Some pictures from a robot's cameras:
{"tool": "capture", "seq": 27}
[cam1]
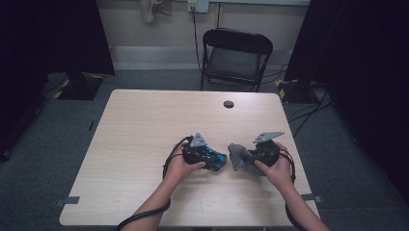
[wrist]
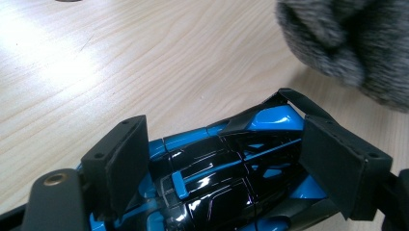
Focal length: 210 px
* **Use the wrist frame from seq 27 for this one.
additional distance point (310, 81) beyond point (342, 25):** 8.2 centimeters
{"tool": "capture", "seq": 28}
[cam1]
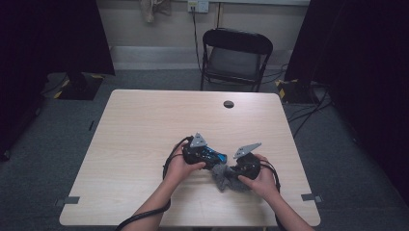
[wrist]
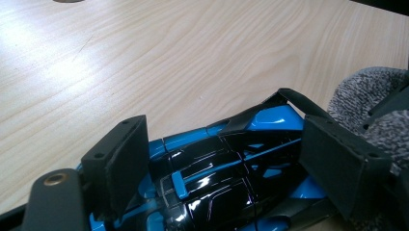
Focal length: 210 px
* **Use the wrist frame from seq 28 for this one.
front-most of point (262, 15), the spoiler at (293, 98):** The spoiler at (293, 98)
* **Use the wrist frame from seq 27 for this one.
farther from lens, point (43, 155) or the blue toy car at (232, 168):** Point (43, 155)
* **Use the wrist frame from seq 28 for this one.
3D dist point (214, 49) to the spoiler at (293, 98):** 12.0 centimeters
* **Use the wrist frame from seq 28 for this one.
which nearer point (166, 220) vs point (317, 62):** Point (166, 220)
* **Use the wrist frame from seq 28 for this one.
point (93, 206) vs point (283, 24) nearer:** Point (93, 206)
